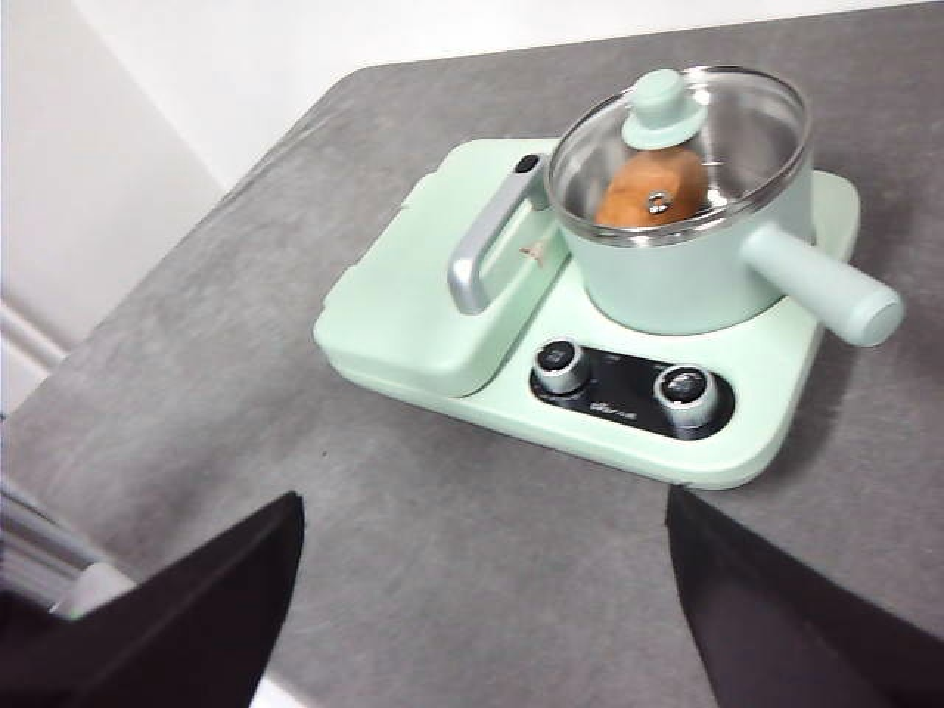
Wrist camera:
Say how far the tool tip is from the small steamer seen at (692, 267).

29.0 centimetres

